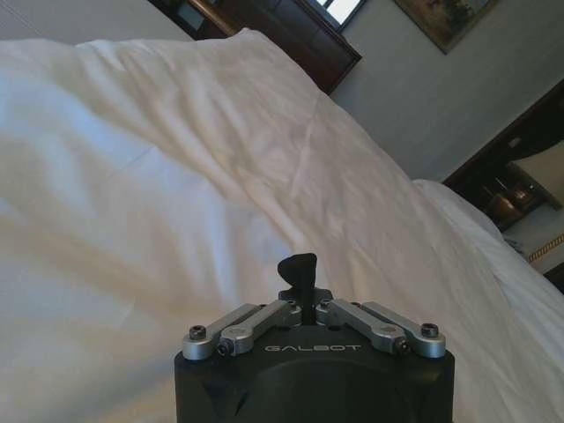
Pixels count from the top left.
The spot at column 263, row 171 has a depth from the camera of 42.1 cm.
In camera coordinates, the spot at column 408, row 14 has a depth of 300.9 cm.
The segment joining the spot at column 353, row 209 and the spot at column 53, row 121 has a length of 41.6 cm.
Looking at the spot at column 85, row 370 and the spot at column 127, row 132, the camera sits closer to the spot at column 85, row 370.
The z-distance from the camera to the spot at column 454, row 61 is 314.9 cm.
Between the spot at column 263, row 171 and the spot at column 408, row 14, the distance is 329.3 cm.
The distance from the camera to the spot at column 353, row 209 is 55.0 cm.
